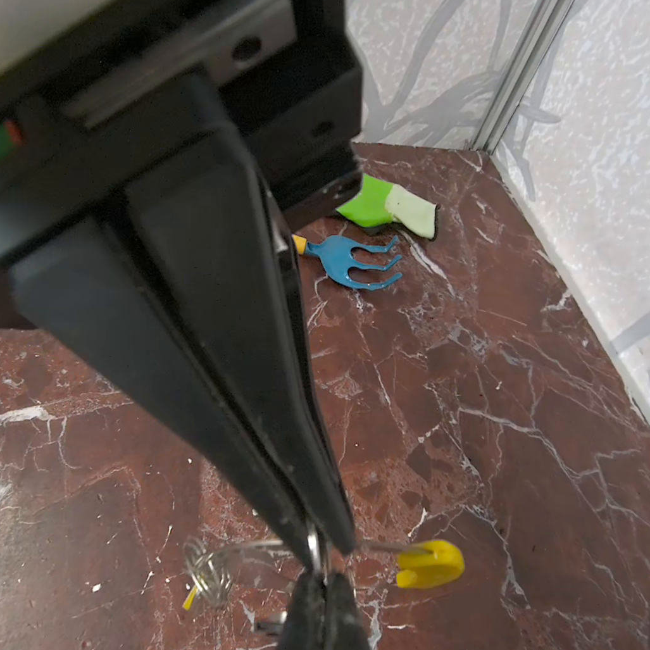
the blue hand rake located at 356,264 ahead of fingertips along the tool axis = 16 in
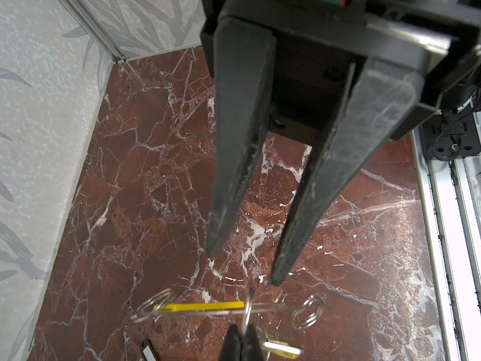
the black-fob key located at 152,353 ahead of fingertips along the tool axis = 7 in
